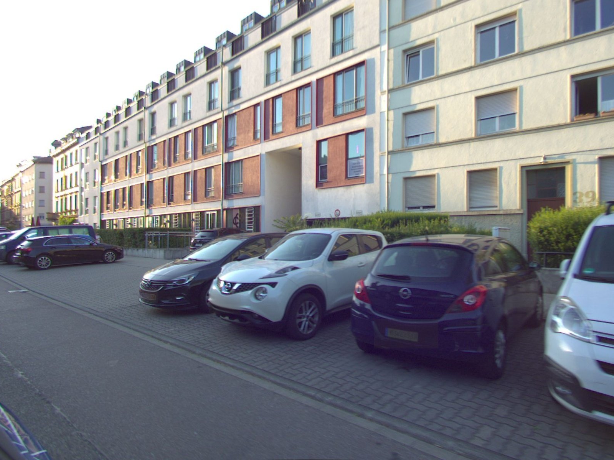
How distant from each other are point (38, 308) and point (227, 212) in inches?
834

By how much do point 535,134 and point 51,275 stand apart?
19.5 meters

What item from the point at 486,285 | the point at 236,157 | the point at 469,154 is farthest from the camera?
the point at 236,157

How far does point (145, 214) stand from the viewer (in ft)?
130

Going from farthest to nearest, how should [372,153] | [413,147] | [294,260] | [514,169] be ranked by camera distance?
[372,153] > [413,147] > [514,169] > [294,260]

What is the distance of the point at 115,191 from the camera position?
4661cm

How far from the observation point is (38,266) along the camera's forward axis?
16511 mm

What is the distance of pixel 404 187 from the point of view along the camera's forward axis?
1840 centimetres

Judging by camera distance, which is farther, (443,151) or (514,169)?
(443,151)

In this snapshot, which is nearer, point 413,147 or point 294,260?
point 294,260

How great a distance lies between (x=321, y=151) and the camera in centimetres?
2258

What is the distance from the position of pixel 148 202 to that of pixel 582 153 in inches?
1453

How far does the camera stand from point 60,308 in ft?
28.2

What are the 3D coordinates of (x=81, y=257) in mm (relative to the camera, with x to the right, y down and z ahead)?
(-10394, 1228, 17784)

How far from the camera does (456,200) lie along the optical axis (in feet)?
54.5

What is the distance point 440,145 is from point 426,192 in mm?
2161

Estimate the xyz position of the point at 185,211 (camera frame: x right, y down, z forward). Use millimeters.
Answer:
(-10581, -1553, 33601)

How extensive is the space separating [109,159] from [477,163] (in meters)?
45.1

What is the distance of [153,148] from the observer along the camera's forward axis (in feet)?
128

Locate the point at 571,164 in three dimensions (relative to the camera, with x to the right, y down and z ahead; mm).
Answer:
(9639, -2314, 13825)

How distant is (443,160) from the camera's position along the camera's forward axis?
17.0 metres

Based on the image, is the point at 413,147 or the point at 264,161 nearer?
the point at 413,147

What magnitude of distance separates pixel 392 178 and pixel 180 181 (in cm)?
2209
